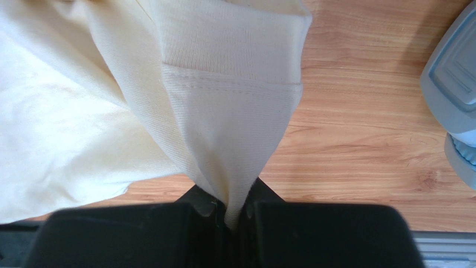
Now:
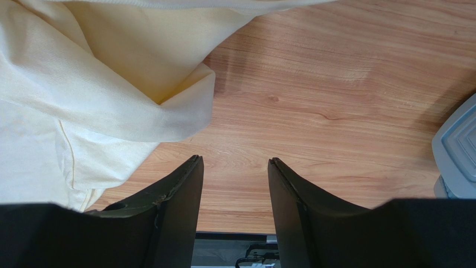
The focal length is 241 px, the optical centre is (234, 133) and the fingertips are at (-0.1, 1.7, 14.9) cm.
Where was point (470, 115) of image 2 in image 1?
[457, 34]
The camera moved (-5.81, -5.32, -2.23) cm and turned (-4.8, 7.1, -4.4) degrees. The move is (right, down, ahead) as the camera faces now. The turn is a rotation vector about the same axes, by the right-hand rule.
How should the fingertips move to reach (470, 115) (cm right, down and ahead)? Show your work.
Match in image 1: (457, 34)
Lens distortion: small
Without the rotation = (457, 34) rotated by (4.8, -7.1, 4.4) degrees = (420, 36)
Shift in y = 36 - 115 = -79 px
Pixels from centre = 36 - 133 = -97 px
Depth = (focal length · move down - pixels from centre · move ahead) / shift = (241 · (-5.32) - (-97) · (-2.23)) / (-79) = (-1282.12 - 216.31) / (-79) = -1498.43 / (-79) = 19.0 cm
Right of the camera ≈ 18.9 cm
Down from the camera ≈ -1.4 cm
Offset = (right, down, depth) - fingertips = (18.9, -1.4, 19.0) - (-0.1, 1.7, 14.9) = (19.0, -3.1, 4.1) cm
Would the fingertips close on that exact spot? no
